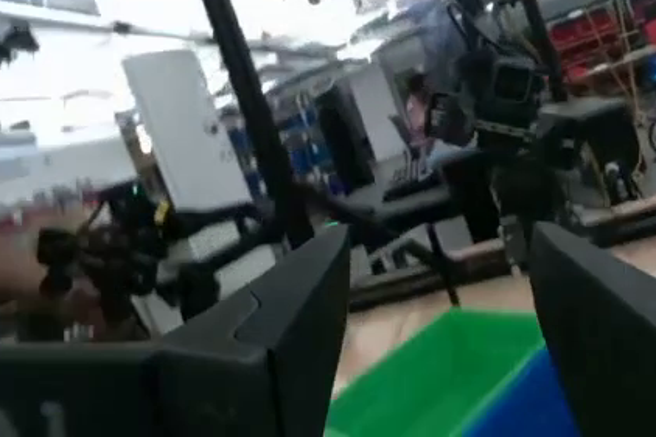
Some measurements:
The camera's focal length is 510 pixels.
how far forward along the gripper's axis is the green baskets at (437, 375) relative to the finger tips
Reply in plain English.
Estimated 0.218 m.
